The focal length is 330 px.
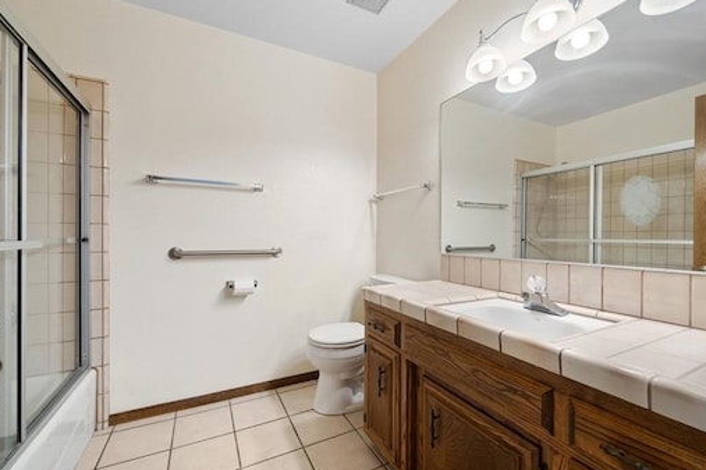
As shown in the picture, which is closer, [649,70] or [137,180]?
[649,70]

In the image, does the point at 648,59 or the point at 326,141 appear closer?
the point at 648,59

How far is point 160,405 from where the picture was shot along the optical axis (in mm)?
1874

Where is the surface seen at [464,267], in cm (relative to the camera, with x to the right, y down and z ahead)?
(59, 17, 171)

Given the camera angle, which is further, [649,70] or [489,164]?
[489,164]

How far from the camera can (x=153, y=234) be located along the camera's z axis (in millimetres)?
1848

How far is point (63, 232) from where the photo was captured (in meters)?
1.63

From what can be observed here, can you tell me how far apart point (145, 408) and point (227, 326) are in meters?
0.57

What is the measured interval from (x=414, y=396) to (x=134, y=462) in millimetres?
1295

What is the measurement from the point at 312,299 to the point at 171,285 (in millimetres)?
853

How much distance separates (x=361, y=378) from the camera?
2.02 metres

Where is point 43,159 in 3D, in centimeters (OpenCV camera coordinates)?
(-140, -35, 153)

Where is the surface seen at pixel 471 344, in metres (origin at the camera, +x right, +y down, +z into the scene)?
(0.36, 0.33, 0.97)

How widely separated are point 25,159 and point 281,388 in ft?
5.72

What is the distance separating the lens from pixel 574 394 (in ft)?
2.35

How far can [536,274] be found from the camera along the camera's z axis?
135 cm

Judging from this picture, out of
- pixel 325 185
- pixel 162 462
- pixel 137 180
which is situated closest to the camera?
pixel 162 462

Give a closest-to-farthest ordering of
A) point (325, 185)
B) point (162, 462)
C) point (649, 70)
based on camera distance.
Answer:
point (649, 70)
point (162, 462)
point (325, 185)

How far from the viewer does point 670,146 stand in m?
0.98

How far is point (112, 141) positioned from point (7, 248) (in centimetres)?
85

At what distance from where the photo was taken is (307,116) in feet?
7.39

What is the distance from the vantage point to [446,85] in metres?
1.83

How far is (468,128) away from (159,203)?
5.73ft
